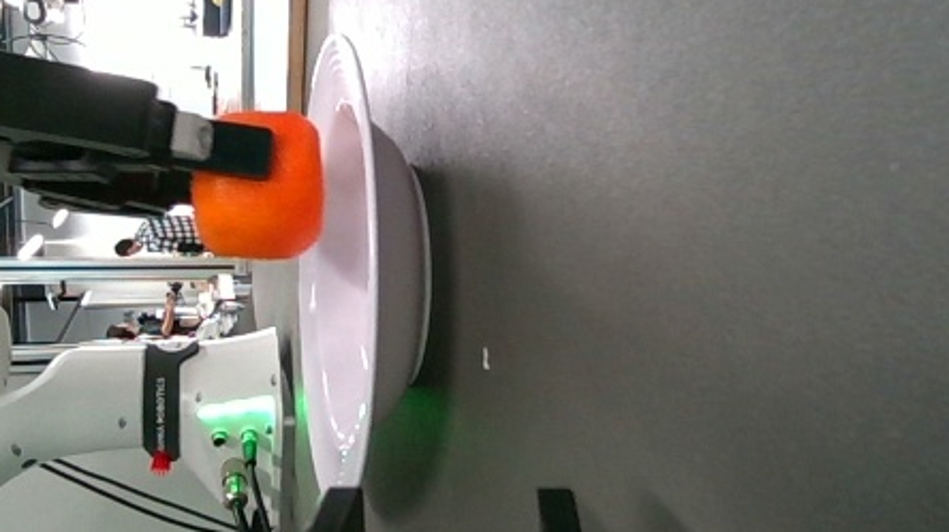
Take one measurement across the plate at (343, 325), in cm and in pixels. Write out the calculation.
True span ≈ 14.3 cm
Edge pixels: (365, 84), (365, 468)
Span in the image = 468 − 84 = 384 px
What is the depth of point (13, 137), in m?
0.326
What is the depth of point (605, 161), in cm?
20.2
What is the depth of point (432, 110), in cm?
34.6
